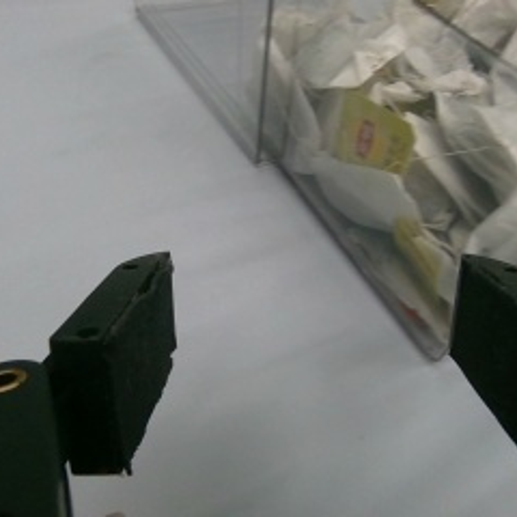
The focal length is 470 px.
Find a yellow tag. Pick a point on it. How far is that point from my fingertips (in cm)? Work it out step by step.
Where the fingertips would meet: pixel (309, 289), depth ≈ 11.4 cm
Yellow tag: pixel (375, 138), depth ≈ 16.4 cm
Forward = object depth - fingertip depth = 16.4 - 11.4 = 5.0 cm
Right of the fingertips ≈ 2.8 cm
Down from the fingertips ≈ -5.0 cm
Straight-line distance = sqrt(forward^2 + right^2 + down^2) = sqrt(5.0^2 + 2.8^2 + (-5.0)^2) = 7.6 cm
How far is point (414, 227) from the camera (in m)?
0.160
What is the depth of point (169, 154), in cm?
23.4
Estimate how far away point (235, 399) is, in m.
0.155
